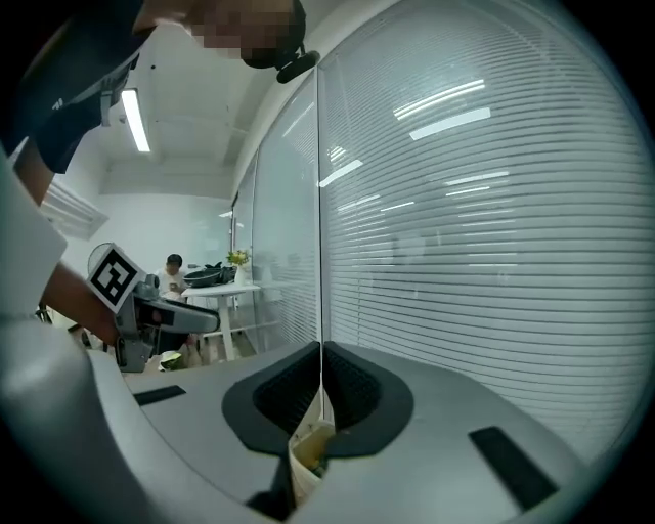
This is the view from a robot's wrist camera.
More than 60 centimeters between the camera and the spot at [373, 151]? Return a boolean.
False

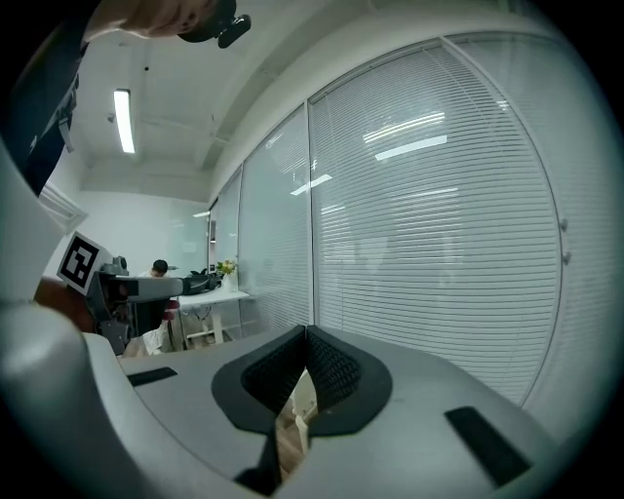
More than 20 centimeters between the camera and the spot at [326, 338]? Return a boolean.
False

